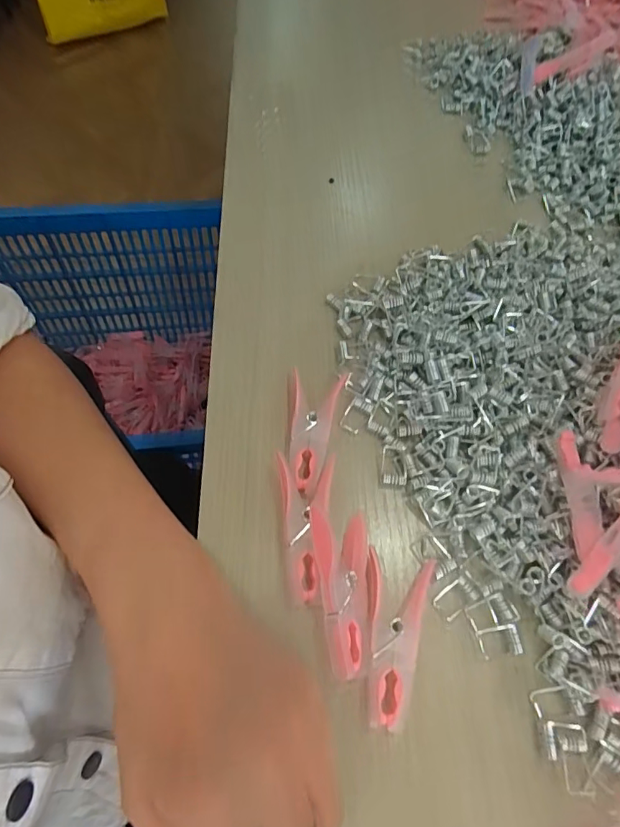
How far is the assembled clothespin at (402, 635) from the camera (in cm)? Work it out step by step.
Endpoints: (428, 560), (393, 733)
Actual size ≈ 8.6 cm
Size in the image = √((428 − 393)² + (733 − 560)²) = 177 px
Focal length ≈ 500 px
Distance = focal length × actual size ÷ size in the image = 500 × 8.6 ÷ 177 = 24.3 cm
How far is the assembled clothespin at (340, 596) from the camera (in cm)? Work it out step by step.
Endpoints: (327, 515), (339, 678)
Actual size ≈ 8.0 cm
Size in the image = √((339 − 327)² + (678 − 515)²) = 163 px
Distance = focal length × actual size ÷ size in the image = 500 × 8.0 ÷ 163 = 24.5 cm
